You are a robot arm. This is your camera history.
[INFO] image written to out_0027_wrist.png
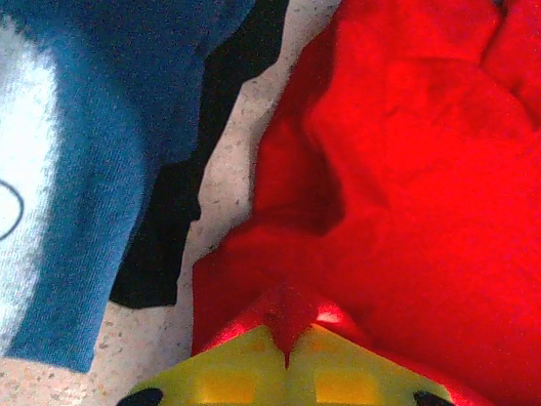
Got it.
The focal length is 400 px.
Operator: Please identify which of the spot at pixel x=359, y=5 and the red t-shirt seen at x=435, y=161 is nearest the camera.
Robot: The spot at pixel x=359, y=5.
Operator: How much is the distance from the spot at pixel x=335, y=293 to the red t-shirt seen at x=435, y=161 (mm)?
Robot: 89 mm.
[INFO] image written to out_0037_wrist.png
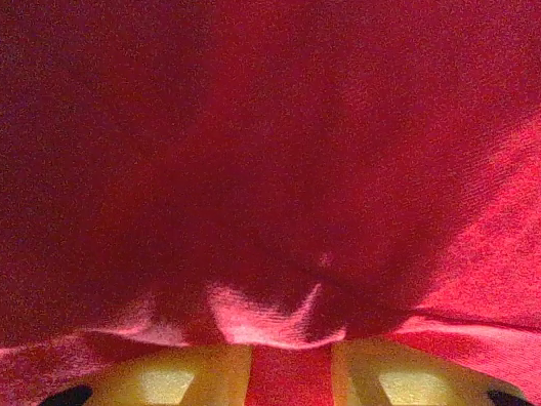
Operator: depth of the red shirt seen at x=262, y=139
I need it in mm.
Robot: 62 mm.
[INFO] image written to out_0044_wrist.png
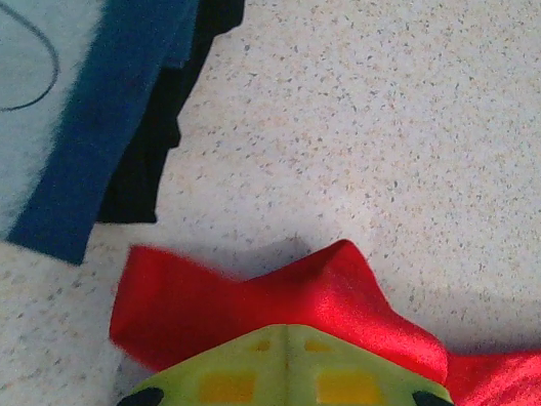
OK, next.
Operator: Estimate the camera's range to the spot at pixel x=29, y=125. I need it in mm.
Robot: 131 mm.
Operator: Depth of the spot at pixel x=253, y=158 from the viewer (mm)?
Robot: 242 mm.
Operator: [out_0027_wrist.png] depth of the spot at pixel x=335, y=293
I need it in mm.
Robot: 207 mm.
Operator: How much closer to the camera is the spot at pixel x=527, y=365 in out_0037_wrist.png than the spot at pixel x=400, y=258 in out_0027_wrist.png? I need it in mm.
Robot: 128 mm.
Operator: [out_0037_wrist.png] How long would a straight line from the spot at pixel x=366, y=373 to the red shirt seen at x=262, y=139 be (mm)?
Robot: 43 mm.
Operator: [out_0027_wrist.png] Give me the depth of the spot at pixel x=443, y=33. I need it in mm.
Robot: 187 mm.
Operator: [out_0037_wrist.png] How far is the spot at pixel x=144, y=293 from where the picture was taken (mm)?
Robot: 69 mm.
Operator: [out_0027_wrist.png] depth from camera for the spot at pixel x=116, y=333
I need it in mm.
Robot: 197 mm.
